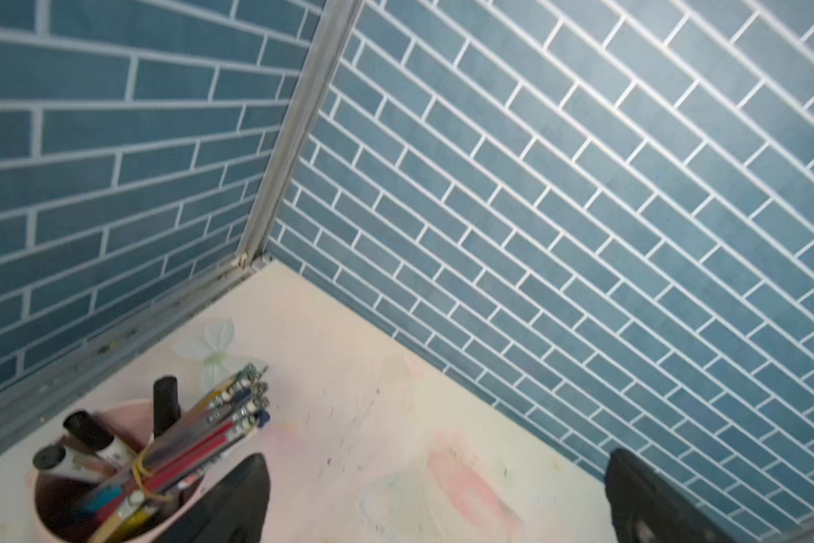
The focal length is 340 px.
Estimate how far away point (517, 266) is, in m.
0.584
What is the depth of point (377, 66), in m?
0.510
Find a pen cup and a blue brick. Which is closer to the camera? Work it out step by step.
Pen cup: pixel (126, 418), depth: about 26.6 cm
Blue brick: pixel (641, 107), depth: about 46.8 cm
Comparison: 26.6 < 46.8
Closer: pen cup
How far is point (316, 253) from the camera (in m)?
0.643
